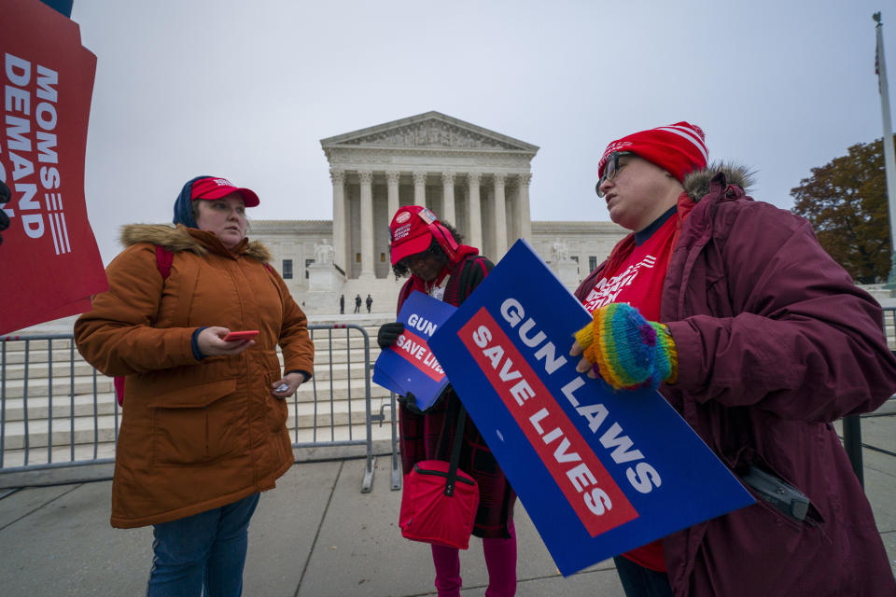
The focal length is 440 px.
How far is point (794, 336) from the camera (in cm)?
70.8
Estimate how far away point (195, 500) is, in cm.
121.2
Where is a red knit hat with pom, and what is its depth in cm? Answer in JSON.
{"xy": [665, 148], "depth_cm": 104.4}
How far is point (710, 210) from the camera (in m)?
0.88
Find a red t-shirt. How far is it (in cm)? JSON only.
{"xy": [647, 299], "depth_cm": 95.1}
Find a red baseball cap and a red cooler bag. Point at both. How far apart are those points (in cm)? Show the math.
Red baseball cap: at (221, 190), depth ≈ 139.4 cm
Red cooler bag: at (440, 497), depth ≈ 127.2 cm
Offset across the image ≈ 114.2 cm
Depth offset = 139.4 - 127.2 = 12.2 cm
Distance = sqrt(offset across the image^2 + depth offset^2) = sqrt(114.2^2 + 12.2^2) = 114.8 cm
